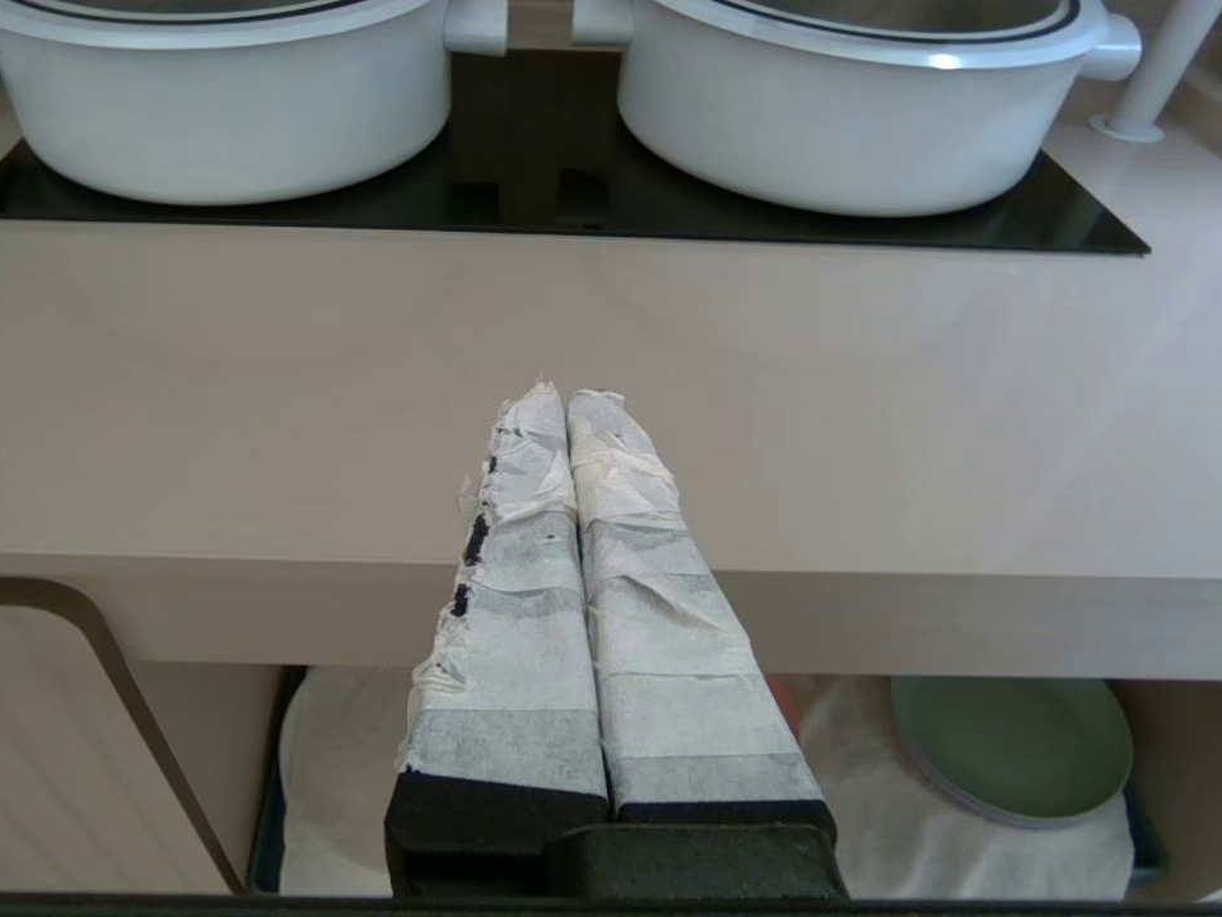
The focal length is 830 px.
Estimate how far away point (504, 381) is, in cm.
44.1
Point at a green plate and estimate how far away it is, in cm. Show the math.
Location: (1017, 740)
Endpoints: (909, 750), (1132, 754)
Apparent size = √((1132 − 909)² + (754 − 750)²) = 223 px
True size ≈ 19.2 cm
Distance = focal length × true size ÷ apparent size = 830 × 19.2 ÷ 223 = 71.5 cm
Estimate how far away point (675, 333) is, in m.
0.479
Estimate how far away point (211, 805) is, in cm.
59.4
